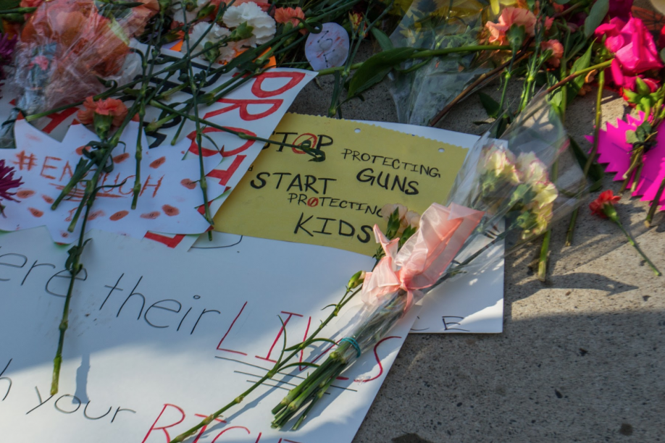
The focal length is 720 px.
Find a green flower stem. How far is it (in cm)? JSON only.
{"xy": [69, 292], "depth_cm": 71.4}
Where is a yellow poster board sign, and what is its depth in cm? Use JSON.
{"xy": [337, 182], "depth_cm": 81.7}
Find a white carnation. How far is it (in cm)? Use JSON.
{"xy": [252, 20], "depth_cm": 90.0}
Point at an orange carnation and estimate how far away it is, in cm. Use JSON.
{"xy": [508, 22], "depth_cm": 87.3}
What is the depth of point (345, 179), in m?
0.819
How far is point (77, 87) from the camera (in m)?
0.848
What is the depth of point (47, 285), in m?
0.741
